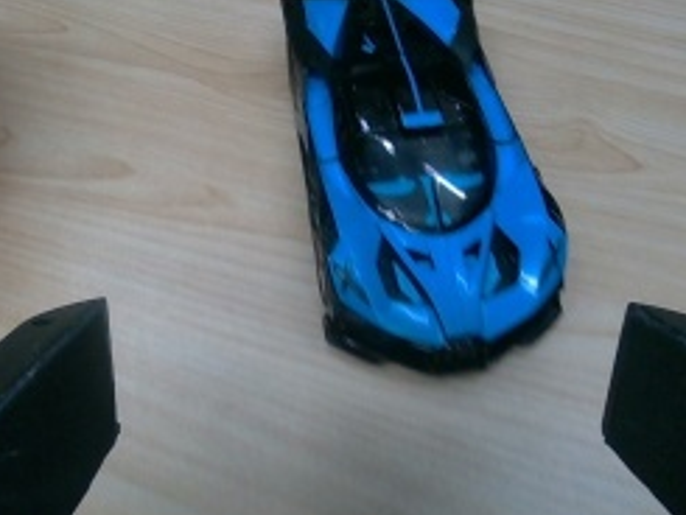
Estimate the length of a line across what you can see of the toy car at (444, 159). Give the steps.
Actual size ≈ 6.4 cm
Endpoints: (307, 179), (523, 149)
Apparent size = sqrt((523 - 307)^2 + (179 - 149)^2) = 218 px
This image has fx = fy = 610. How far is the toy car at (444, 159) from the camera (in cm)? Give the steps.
Depth = focal length * actual size / apparent size = 610 * 6.4 / 218 = 17.9 cm
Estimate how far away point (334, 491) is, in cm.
15.1
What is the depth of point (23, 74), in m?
0.24
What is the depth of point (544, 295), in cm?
16.0
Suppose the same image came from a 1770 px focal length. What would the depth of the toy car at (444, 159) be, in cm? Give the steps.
Depth = focal length * actual size / apparent size = 1770 * 6.4 / 218 = 52.0 cm
